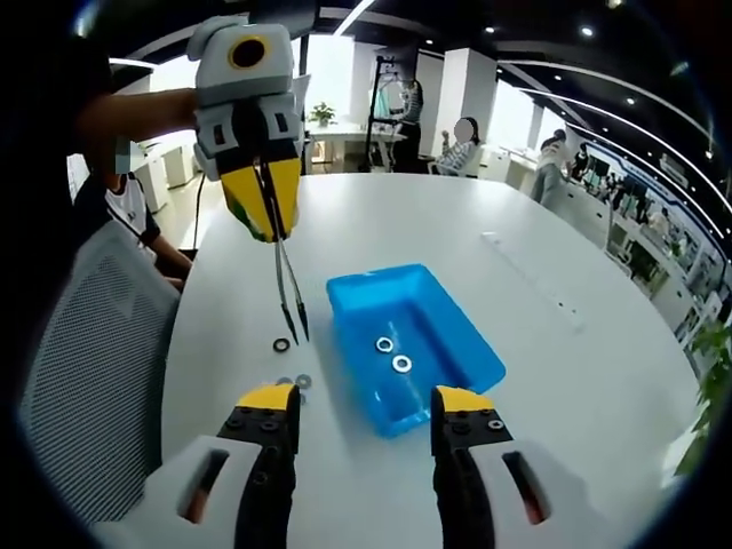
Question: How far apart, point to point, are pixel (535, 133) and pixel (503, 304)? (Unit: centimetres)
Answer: 601.2 centimetres.

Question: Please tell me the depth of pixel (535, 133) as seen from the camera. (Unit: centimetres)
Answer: 373.8 centimetres.

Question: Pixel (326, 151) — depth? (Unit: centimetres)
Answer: 313.7 centimetres.

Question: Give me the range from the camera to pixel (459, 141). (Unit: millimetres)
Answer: 1871 millimetres.

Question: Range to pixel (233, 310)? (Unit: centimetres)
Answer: 27.4 centimetres.

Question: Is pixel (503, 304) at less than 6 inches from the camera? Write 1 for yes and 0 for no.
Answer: 0

